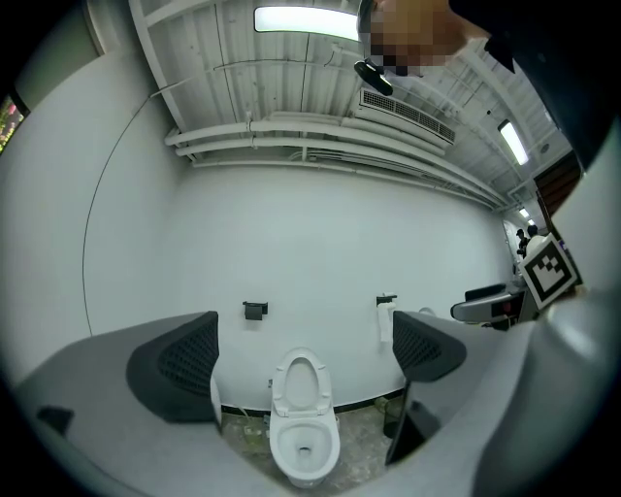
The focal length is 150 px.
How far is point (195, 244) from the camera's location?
46.18 inches

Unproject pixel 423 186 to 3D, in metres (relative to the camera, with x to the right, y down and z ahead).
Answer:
(1.651, -0.851, 1.720)

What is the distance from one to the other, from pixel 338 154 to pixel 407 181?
3.124 ft

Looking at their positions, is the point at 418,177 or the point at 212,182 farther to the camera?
the point at 418,177

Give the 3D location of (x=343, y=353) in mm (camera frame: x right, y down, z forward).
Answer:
(277, 905, 1037)

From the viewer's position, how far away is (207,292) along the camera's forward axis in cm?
106.7

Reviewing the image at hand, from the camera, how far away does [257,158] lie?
1525 mm

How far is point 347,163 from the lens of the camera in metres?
1.564

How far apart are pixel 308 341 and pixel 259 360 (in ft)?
1.404

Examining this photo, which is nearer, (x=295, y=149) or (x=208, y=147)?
(x=208, y=147)

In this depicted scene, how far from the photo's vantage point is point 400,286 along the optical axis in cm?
126.0

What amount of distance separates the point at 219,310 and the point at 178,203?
1.262 meters

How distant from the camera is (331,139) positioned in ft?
4.440

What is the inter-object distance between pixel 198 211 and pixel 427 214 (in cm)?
269.3

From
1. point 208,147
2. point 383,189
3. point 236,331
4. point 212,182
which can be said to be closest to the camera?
point 236,331

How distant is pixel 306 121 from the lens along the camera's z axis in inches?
44.15

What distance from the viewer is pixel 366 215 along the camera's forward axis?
144.9 cm

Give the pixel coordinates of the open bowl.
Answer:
(304, 448)
